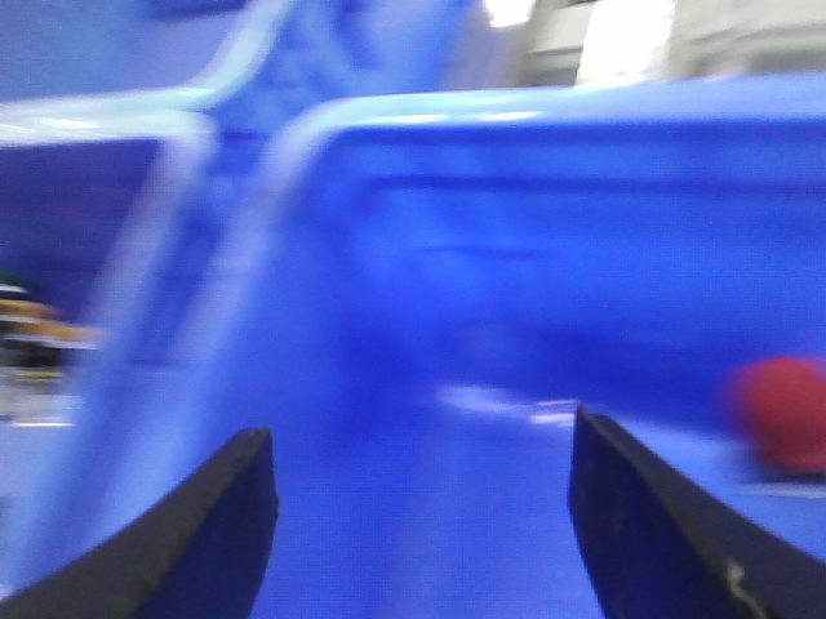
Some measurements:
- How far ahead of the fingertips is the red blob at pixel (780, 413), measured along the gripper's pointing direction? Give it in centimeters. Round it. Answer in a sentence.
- The axial distance from the jaws to the red blob at pixel (780, 413) is 7 cm.
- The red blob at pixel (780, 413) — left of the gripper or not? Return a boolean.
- False
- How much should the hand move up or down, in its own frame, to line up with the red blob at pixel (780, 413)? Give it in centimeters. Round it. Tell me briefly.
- Shift 3 cm down.
